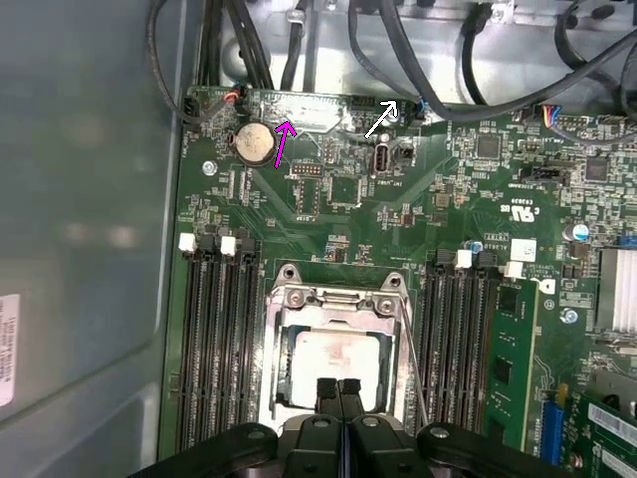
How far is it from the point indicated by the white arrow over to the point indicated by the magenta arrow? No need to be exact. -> 58 millimeters
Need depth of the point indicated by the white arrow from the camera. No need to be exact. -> 208 millimeters
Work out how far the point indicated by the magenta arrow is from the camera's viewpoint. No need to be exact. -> 209 millimeters
